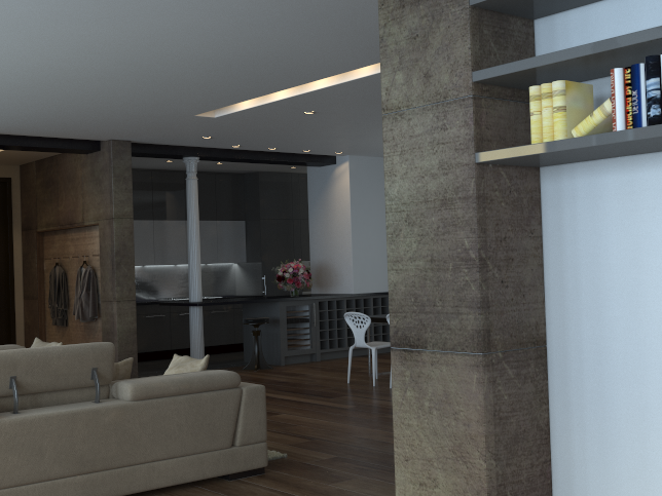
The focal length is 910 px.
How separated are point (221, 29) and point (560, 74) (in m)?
3.24

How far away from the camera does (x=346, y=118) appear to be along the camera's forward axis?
10163 mm

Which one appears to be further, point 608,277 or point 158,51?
point 158,51

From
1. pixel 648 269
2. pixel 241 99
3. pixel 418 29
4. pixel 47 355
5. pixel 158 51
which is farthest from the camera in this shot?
pixel 241 99

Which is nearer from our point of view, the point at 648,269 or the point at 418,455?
the point at 648,269

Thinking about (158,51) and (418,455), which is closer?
(418,455)

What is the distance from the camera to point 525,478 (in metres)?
3.68

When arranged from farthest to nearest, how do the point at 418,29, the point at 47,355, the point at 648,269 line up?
the point at 47,355 → the point at 418,29 → the point at 648,269

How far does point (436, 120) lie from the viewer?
370 cm

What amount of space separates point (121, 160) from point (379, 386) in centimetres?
417

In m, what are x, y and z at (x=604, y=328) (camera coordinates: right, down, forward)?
(1.07, 0.31, 3.59)

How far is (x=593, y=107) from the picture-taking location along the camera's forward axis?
3.43 m

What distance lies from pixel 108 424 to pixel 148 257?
9.20m

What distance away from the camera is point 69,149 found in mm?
11014

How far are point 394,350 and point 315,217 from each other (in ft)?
33.8

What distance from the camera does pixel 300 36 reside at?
646 centimetres

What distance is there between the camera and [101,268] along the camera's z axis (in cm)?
1126

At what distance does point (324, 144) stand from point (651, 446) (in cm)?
912

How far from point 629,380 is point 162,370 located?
382 inches

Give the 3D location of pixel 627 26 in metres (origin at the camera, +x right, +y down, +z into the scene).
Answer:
(1.12, -0.84, 3.50)

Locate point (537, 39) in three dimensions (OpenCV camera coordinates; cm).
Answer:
(85, -87, 382)

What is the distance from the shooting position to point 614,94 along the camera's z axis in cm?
314

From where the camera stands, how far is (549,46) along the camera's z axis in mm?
3774
